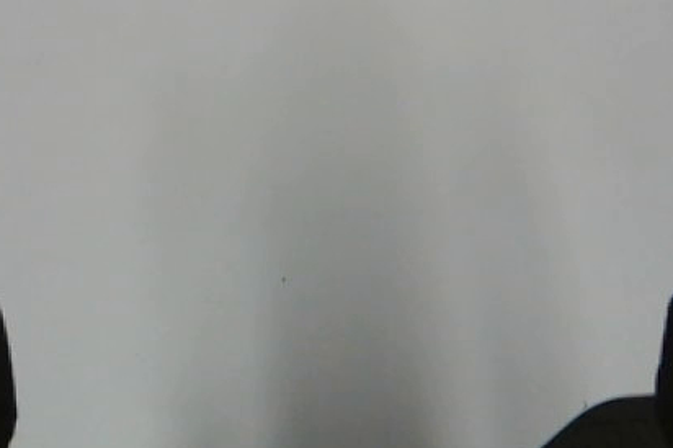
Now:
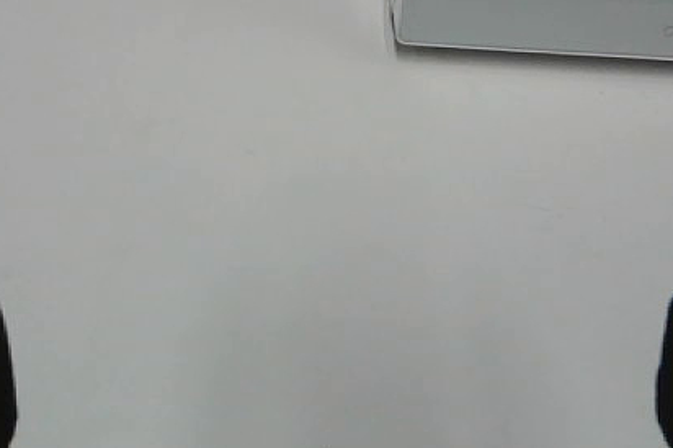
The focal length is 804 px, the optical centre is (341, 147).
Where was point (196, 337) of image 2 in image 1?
[129, 173]
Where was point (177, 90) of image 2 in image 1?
out of view
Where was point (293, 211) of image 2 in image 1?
[225, 12]
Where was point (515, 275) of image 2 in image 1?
[482, 70]
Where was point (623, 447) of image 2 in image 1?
[596, 251]
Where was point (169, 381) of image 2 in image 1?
[104, 226]
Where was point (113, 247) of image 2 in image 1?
[17, 73]
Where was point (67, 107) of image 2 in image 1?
out of view
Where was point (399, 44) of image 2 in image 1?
out of view
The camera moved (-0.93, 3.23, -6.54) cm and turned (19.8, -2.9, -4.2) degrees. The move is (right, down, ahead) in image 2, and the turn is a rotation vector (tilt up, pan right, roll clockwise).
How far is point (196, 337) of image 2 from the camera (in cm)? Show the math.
Match in image 1: (129, 173)
Lens distortion: small
Without the rotation = (129, 173) rotated by (-19.8, 2.9, 4.2) degrees = (147, 448)
Disparity in y = 448 - 337 = 111 px
Pixels from centre = 448 - 147 = 301 px
Depth = (focal length * move down - pixels from centre * move ahead) / disparity = (804 * 3.23 - 301 * (-6.54)) / 111 = (2596.92 - (-1968.54)) / 111 = 4565.46 / 111 = 41.1 cm
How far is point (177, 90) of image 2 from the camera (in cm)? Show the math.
Match in image 1: out of view, so can't triangulate
Depth: about 53.0 cm
